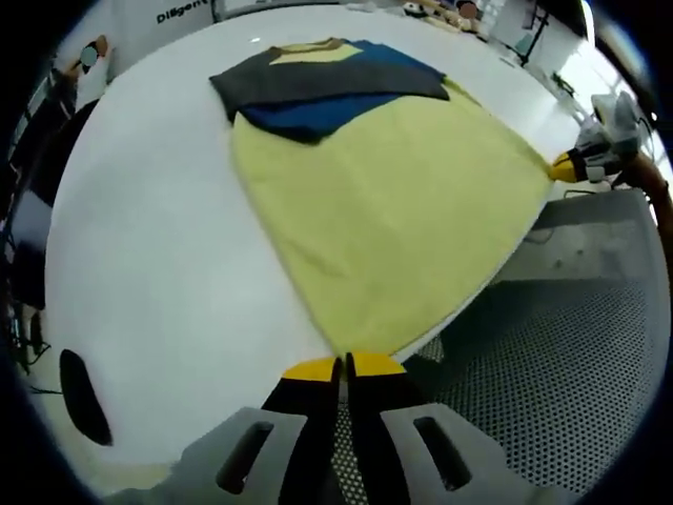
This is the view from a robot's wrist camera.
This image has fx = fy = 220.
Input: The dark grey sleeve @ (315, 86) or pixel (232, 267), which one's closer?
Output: pixel (232, 267)
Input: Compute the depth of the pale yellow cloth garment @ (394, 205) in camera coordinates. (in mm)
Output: 162 mm
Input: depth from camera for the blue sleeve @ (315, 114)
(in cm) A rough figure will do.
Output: 18 cm
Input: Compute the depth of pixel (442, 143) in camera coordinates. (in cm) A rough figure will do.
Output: 20 cm
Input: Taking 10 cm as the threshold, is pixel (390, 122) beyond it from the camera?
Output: yes
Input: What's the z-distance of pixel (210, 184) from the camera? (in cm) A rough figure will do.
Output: 15 cm
